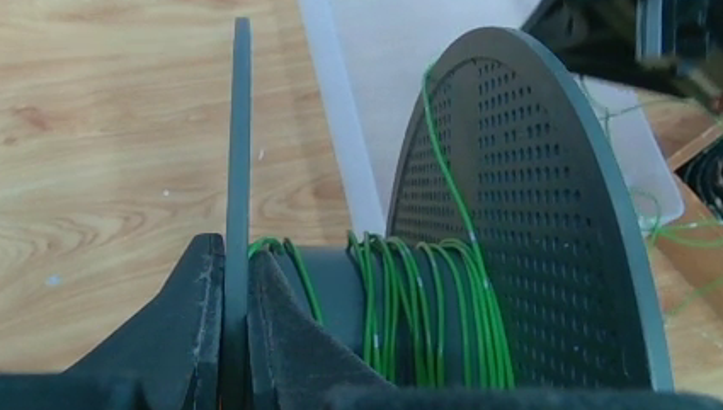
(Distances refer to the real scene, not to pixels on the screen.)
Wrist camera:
Measure pixel (438, 94) to pixel (24, 353), straight line. No need to be exact. Reply in plain English.
Answer: ~290 mm
What is the depth value of pixel (438, 94)? No need to be exact. Reply in plain English.
Answer: 210 mm or so.
Which is the far one, pixel (470, 145) or pixel (286, 308)? Reply in plain English.
Answer: I'd go with pixel (470, 145).
Which is farther out, pixel (472, 172) or pixel (34, 235)? Reply in plain English.
Answer: Pixel (34, 235) lies farther out.
Is pixel (177, 283) or pixel (24, 353) the nearer one? Reply in plain English.
Answer: I'd say pixel (177, 283).
How much distance lies between pixel (34, 235) and pixel (472, 172), point to point? No need to be exact. Reply in plain English.
Answer: Approximately 309 mm.
